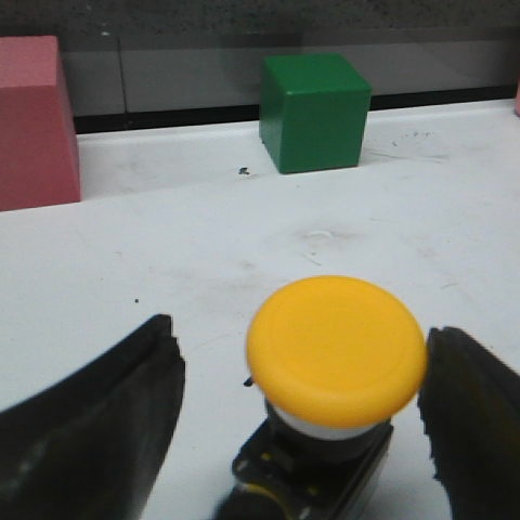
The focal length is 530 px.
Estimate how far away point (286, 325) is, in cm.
11.1
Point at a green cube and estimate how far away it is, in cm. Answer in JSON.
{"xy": [315, 98], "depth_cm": 27.4}
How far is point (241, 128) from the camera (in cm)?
33.4
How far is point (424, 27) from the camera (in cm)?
34.3
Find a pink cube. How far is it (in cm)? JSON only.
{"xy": [22, 151], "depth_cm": 23.5}
